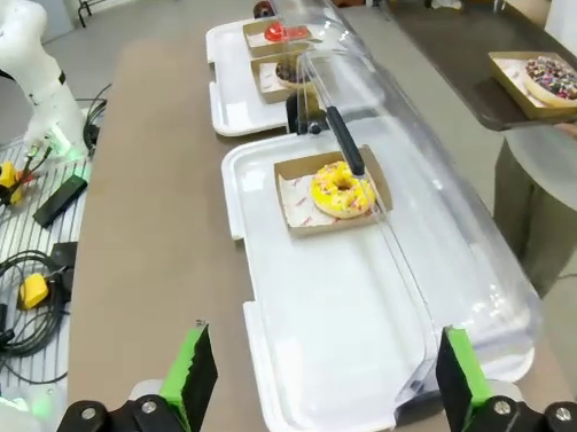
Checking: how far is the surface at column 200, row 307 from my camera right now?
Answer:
approx. 0.511m
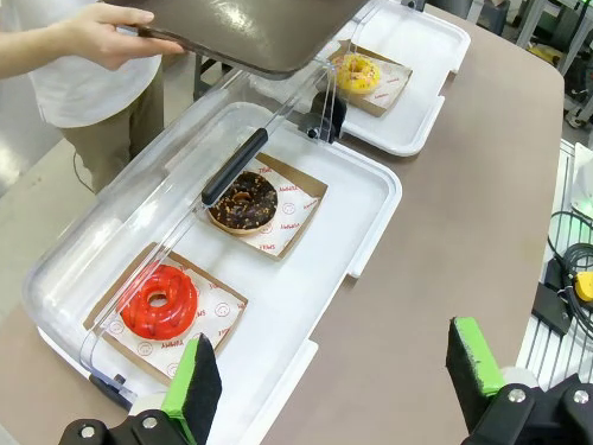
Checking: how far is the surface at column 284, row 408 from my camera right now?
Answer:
approx. 0.451m
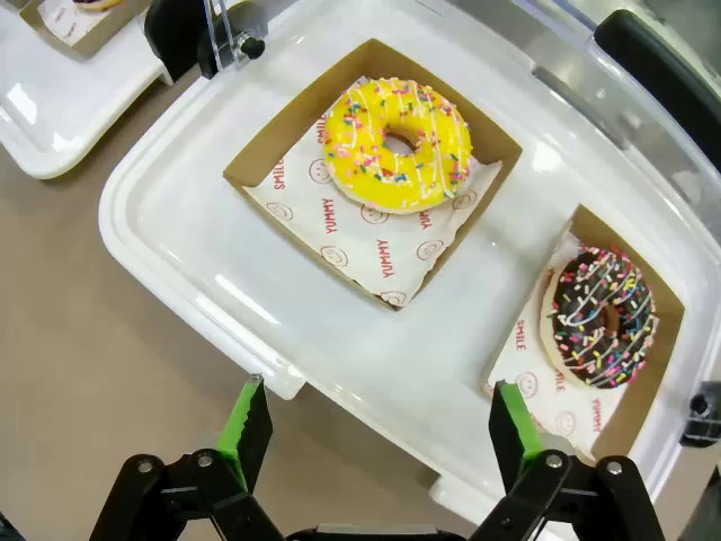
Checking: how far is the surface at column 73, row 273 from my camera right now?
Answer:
approx. 0.236m
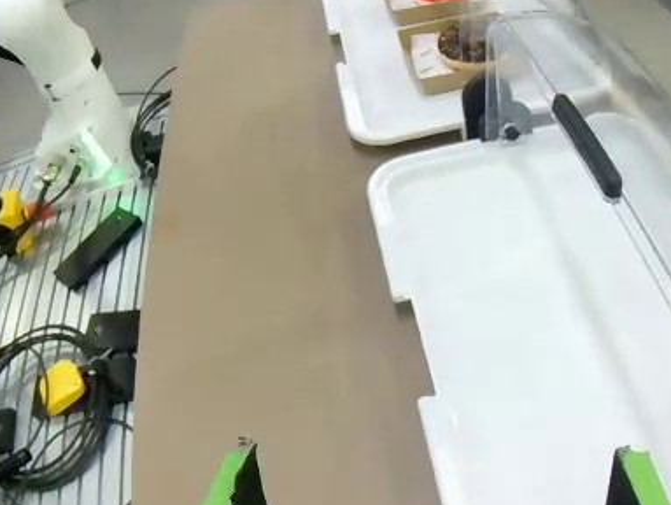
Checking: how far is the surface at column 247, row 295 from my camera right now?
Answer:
approx. 0.611m
